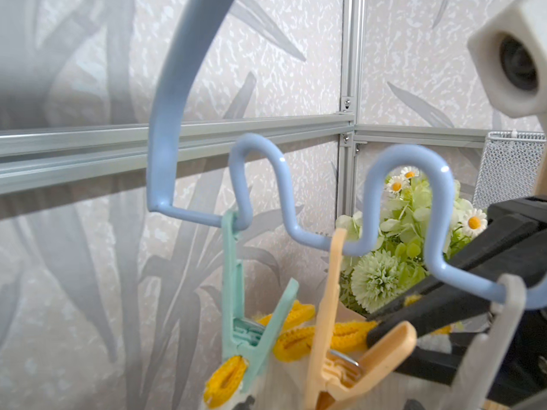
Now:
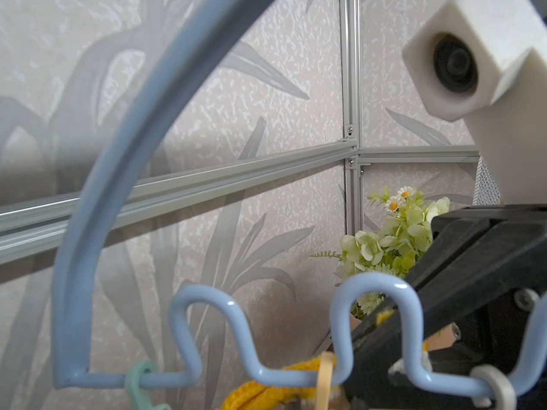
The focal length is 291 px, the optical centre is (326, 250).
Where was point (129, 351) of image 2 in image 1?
[80, 337]
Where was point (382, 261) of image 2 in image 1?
[382, 247]
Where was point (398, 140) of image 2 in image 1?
[398, 118]
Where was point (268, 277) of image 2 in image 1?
[250, 257]
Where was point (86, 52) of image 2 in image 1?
out of view
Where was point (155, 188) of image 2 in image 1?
[113, 138]
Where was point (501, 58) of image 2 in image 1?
moved
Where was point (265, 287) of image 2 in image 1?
[247, 268]
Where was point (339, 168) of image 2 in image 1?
[333, 144]
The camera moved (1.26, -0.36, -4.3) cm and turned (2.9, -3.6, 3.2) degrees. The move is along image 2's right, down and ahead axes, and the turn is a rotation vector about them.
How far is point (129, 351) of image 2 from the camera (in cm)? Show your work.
In image 1: (80, 337)
Lens distortion: small, but non-square pixels can throw off triangulation
Depth by eye ≈ 30.3 cm
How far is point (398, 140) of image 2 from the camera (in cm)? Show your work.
In image 1: (398, 118)
Lens distortion: small, but non-square pixels can throw off triangulation
Depth by eye ≈ 63.2 cm
